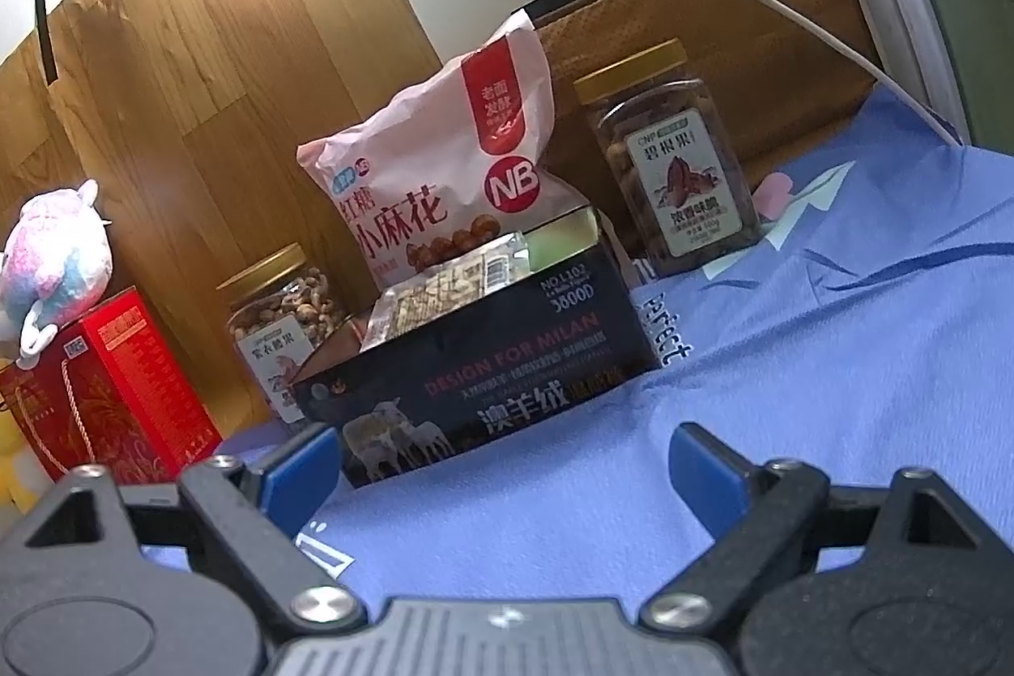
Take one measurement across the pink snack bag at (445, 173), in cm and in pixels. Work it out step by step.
True span ≈ 19.8 cm
Edges: (352, 231), (554, 107)
Span in the image = √((554 - 352)² + (231 - 107)²) = 237 px
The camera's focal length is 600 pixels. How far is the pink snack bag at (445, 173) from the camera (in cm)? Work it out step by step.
Depth = focal length · true span / span in the image = 600 · 19.8 / 237 = 50.1 cm
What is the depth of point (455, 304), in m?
0.343
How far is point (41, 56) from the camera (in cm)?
50.5
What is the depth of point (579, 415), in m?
0.303
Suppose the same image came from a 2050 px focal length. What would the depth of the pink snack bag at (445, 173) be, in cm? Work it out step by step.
Depth = focal length · true span / span in the image = 2050 · 19.8 / 237 = 171.3 cm
